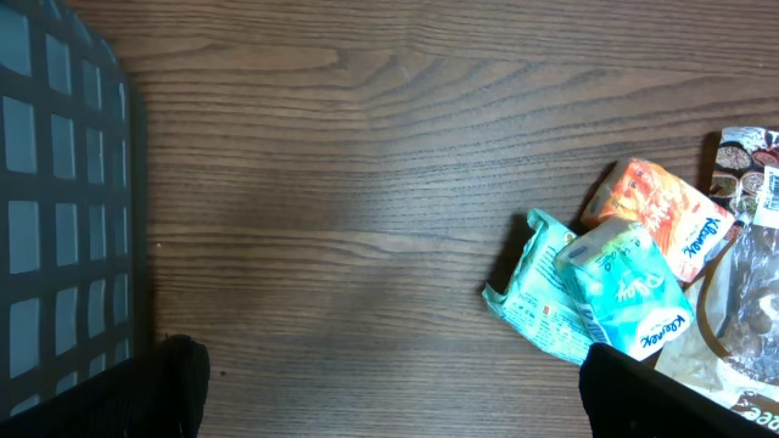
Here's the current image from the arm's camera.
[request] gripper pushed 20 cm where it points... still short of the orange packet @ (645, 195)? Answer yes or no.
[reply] no
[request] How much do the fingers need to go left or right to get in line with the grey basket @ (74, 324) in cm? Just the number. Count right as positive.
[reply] -13.5
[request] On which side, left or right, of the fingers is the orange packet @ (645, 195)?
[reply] right
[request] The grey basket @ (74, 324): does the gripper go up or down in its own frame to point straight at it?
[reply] down
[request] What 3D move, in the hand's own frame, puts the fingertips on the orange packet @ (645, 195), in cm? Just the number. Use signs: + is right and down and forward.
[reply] 16.3, 2.4, 16.2
